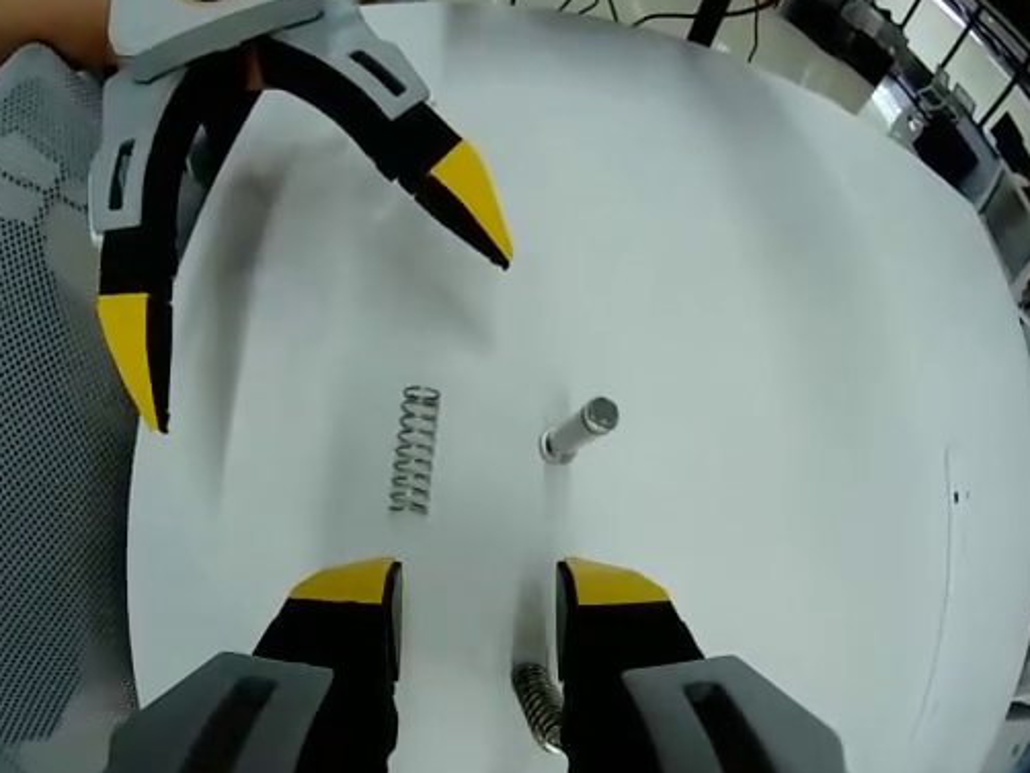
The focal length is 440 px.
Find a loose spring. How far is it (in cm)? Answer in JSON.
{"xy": [413, 448], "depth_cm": 17.8}
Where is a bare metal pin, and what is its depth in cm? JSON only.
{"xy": [581, 431], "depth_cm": 13.2}
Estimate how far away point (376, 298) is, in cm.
20.2
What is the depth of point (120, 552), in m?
0.177
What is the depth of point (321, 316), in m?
0.198
